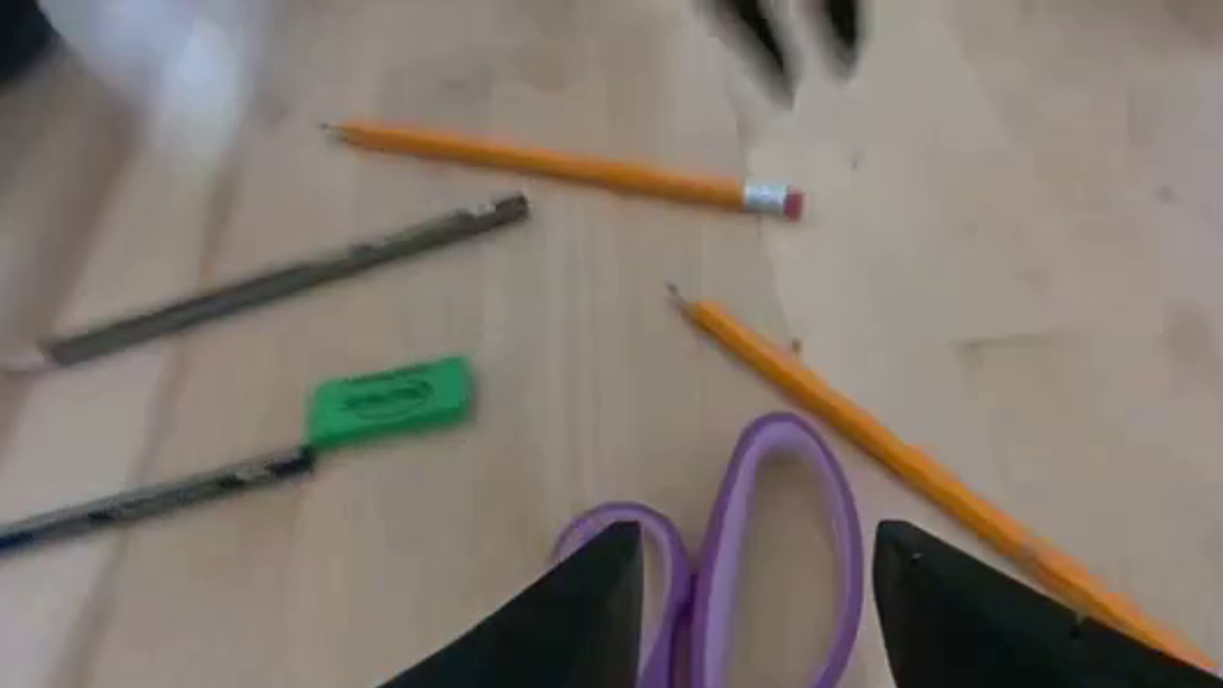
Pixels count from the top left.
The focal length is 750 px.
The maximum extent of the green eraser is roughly 4.9 centimeters.
